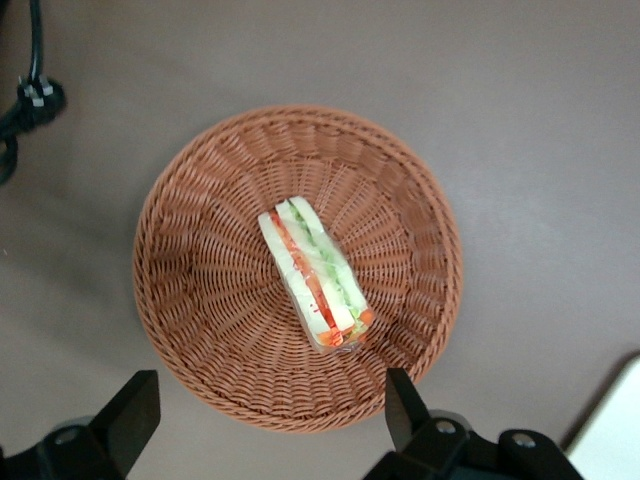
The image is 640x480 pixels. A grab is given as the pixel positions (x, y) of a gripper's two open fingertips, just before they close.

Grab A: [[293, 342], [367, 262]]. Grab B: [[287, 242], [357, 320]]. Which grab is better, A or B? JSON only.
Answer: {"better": "A", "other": "finger_hits_object"}

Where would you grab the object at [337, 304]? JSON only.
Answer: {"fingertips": [[279, 310], [366, 252]]}

